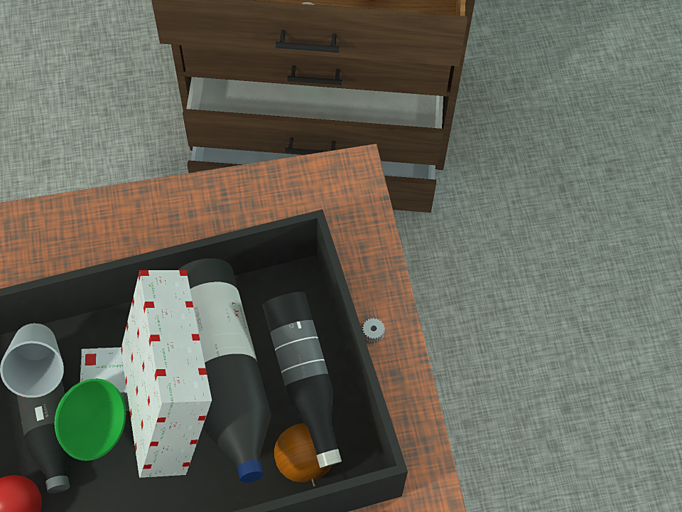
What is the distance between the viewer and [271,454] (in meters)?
1.636

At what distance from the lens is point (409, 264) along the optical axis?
2.551 metres

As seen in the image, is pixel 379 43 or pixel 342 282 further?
pixel 379 43

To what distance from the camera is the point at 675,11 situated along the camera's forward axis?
2875mm

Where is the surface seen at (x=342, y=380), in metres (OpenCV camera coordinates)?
(0.003, 0.179, 1.688)

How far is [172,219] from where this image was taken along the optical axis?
180.4cm

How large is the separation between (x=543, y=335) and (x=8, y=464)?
1241 mm

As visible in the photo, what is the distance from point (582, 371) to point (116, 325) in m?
1.114

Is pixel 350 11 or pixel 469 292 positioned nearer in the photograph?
pixel 350 11

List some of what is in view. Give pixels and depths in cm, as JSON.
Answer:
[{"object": "cup", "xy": [32, 362], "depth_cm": 161.5}, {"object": "box", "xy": [164, 373], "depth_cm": 140.7}]

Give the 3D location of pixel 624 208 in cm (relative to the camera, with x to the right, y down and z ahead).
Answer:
(63.3, -10.6, 262.3)

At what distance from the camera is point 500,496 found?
2324mm

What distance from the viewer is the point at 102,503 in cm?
160.1

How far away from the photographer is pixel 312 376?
60.73 inches

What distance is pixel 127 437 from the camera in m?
1.643

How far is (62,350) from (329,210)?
0.454 meters

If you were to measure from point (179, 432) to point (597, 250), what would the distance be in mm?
1388

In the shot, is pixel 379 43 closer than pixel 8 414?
No
